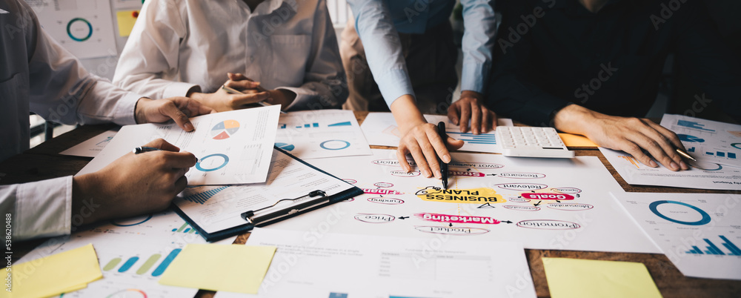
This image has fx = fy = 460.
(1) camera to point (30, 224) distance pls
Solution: 50.0 cm
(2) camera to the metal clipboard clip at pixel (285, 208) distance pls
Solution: 55.7 cm
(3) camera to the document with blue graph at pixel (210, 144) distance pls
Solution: 71.4 cm
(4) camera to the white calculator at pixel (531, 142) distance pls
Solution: 74.4 cm
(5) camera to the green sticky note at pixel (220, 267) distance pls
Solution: 46.8 cm
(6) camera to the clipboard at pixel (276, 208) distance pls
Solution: 55.8 cm
